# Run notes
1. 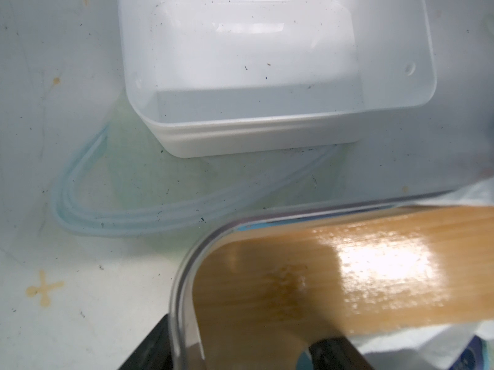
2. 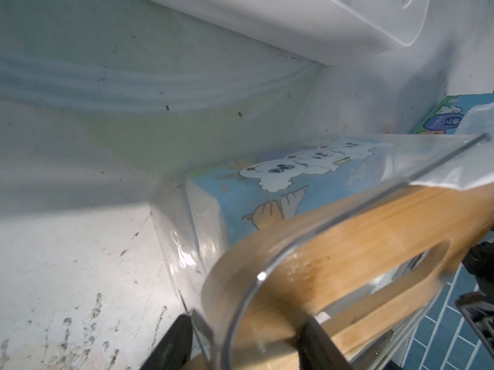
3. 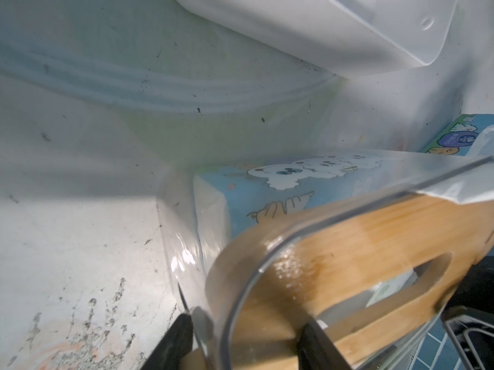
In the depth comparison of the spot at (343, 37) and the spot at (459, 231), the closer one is the spot at (459, 231).
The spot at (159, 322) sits 6.2 in from the camera.
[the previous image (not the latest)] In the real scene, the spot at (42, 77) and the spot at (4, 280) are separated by 3.8 in, point to point.
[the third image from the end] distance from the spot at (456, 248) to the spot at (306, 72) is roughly 6.4 in
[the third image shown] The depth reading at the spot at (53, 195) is 4.3 in.
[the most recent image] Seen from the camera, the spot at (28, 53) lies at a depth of 3.8 in.
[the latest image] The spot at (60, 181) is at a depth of 4.3 in.
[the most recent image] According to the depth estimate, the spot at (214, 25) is 5.1 in from the camera.
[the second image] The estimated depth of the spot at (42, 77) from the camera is 3.8 in.
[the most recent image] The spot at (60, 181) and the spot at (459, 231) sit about 8.0 in from each other.
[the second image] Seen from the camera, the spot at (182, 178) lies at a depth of 5.4 in.
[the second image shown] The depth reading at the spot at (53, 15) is 3.7 in.
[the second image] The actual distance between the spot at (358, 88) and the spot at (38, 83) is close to 9.7 in.
